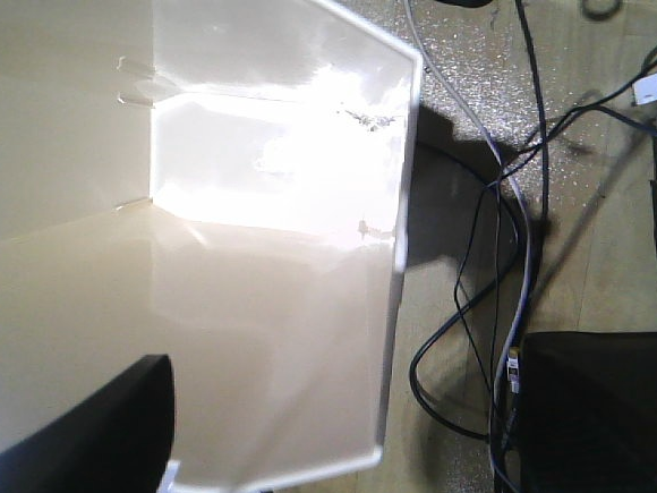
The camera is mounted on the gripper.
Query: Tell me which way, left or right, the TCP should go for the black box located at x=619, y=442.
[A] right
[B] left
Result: A
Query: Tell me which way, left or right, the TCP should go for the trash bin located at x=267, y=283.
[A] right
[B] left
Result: B
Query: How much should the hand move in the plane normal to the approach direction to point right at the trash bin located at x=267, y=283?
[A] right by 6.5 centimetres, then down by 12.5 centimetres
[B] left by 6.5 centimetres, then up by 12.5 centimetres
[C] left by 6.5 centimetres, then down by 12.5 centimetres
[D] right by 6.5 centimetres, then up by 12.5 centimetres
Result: C
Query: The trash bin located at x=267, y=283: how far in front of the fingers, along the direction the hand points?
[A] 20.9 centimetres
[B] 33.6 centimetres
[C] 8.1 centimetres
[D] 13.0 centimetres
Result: B
